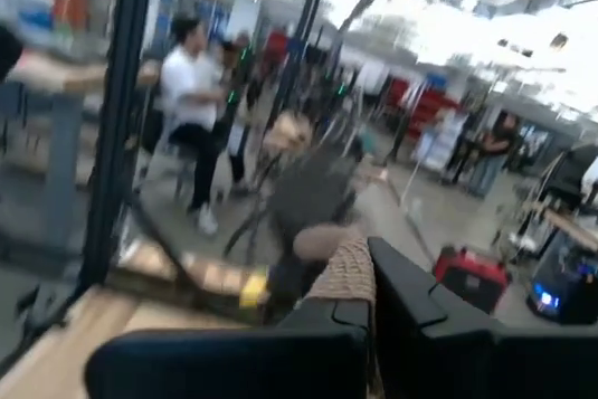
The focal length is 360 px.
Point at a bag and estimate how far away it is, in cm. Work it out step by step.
Pixel: (471, 274)
Endpoints: (438, 259), (503, 292)
Span in pixels = sqrt((503 - 438)**2 + (292 - 259)**2) = 73 px
Physical span ~ 50.4 cm
Distance = focal length * physical span / span in pixels = 360 * 50.4 / 73 = 248.5 cm
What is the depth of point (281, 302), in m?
0.741
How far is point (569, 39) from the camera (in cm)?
410.5
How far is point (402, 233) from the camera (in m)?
3.531
